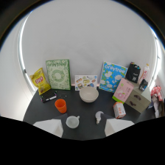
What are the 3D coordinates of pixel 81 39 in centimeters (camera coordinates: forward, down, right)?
(38.1, -30.9, -0.8)

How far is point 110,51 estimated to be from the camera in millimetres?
440

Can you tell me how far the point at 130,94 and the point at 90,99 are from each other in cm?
36.0

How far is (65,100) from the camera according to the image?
0.517 m

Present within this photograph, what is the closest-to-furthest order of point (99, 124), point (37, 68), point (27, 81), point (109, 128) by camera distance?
point (109, 128), point (99, 124), point (37, 68), point (27, 81)

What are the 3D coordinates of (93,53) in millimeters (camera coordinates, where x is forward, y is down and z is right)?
(453, -227, 87)

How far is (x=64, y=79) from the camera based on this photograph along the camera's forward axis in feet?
1.809

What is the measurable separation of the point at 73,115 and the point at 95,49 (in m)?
0.507

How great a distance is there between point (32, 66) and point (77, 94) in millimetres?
549

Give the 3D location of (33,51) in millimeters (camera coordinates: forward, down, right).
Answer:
(396, -281, -443)

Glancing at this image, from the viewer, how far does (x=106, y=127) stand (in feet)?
0.307

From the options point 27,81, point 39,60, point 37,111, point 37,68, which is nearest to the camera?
point 37,111

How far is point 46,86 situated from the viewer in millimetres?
551

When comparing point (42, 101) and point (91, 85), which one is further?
point (91, 85)

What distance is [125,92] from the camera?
0.439 meters

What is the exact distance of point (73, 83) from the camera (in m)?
0.651

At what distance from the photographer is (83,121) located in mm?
380

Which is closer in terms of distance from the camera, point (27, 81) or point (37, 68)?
point (37, 68)

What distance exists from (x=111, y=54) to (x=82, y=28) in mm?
313

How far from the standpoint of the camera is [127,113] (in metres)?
0.399

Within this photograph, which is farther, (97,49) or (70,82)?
(70,82)

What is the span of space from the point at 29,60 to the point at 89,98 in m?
0.685

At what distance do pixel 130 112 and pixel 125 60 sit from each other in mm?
476
